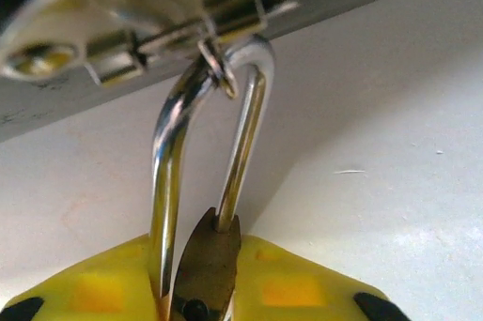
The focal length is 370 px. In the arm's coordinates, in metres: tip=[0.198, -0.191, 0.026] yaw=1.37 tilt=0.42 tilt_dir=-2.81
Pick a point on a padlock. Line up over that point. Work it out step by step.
Padlock: pixel (207, 275)
Where the gripper would land: (199, 257)
Offset right in the image ~ 0.005 m
Offset up in the image ~ 0.001 m
Image right, in the arm's axes = (cos(yaw), sin(yaw)) = (cos(1.37), sin(1.37)) = (0.199, 0.980)
Image up, in the arm's axes = (-sin(yaw), cos(yaw)) = (-0.980, 0.199)
Move = offset right * image right + offset up * image up = 0.005 * (0.199, 0.980) + 0.001 * (-0.980, 0.199) = (0.000, 0.005) m
New position = tip + move = (0.198, -0.191) + (0.000, 0.005) = (0.198, -0.186) m
Distance to move = sqrt(0.000**2 + 0.005**2) = 0.005 m
Lined up before the move (within 0.02 m)? 0.005 < 0.02, so yes
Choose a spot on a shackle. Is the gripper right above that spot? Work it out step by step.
Shackle: pixel (166, 167)
Where the gripper would land: (199, 257)
Offset right in the image ~ 0.000 m
Offset up in the image ~ 0.029 m
Image right, in the arm's axes = (cos(yaw), sin(yaw)) = (cos(1.37), sin(1.37)) = (0.199, 0.980)
Image up, in the arm's axes = (-sin(yaw), cos(yaw)) = (-0.980, 0.199)
Move = offset right * image right + offset up * image up = 0.000 * (0.199, 0.980) + 0.029 * (-0.980, 0.199) = (-0.028, 0.006) m
New position = tip + move = (0.198, -0.191) + (-0.028, 0.006) = (0.170, -0.185) m
Distance to move = sqrt((-0.028)**2 + 0.006**2) = 0.029 m
Lined up (within 0.02 m)? 0.029 >= 0.02, so no
